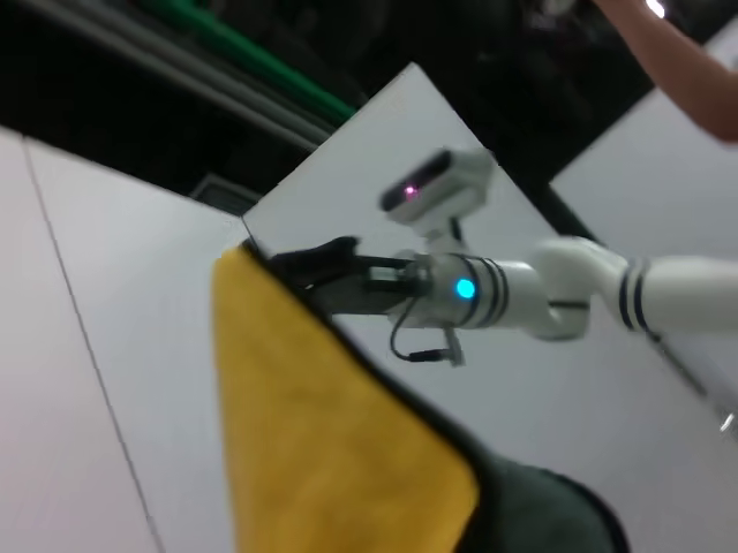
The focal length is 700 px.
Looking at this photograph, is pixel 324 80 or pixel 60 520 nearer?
pixel 60 520

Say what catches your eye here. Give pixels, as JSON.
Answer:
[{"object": "towel", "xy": [333, 438]}]

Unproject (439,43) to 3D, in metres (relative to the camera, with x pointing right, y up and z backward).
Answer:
(0.267, 0.807, -2.403)

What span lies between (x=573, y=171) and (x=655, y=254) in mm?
216

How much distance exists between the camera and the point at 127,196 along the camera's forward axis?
905 mm

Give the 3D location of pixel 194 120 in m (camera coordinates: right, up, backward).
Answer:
(-0.498, 0.477, -2.105)

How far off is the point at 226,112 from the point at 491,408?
4.909ft

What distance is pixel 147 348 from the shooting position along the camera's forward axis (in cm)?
73.4

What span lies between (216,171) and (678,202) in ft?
5.164

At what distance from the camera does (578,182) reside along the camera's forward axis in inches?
50.89

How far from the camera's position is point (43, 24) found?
65.09 inches

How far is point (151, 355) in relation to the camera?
0.732m

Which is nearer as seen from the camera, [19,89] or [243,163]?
[19,89]

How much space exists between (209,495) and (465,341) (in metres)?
0.356

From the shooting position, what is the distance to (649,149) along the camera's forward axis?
1.244 meters

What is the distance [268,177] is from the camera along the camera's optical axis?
2477 millimetres

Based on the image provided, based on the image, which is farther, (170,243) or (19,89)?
(19,89)

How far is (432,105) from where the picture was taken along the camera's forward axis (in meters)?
0.960
